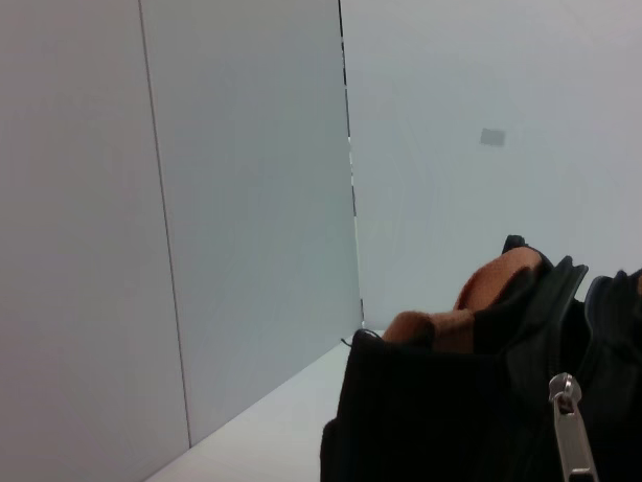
How far does the camera sit from the spot at (380, 219)? Roughly is fine. 93 cm
Where along the depth axis is the spot at (587, 192), counting from the camera? Roughly is fine. 81 cm
How far is the spot at (380, 219) located from the spot at (587, 192)? Roughly is fine. 28 cm
How long would a straight line from the spot at (198, 219) to the spot at (598, 259) be? Roughly is fine. 51 cm
Relative to the camera, is the spot at (292, 354) farther off than the spot at (198, 219)? (Y/N) Y
Estimate the distance between the camera and the spot at (111, 313). Roughly is fine. 54 cm
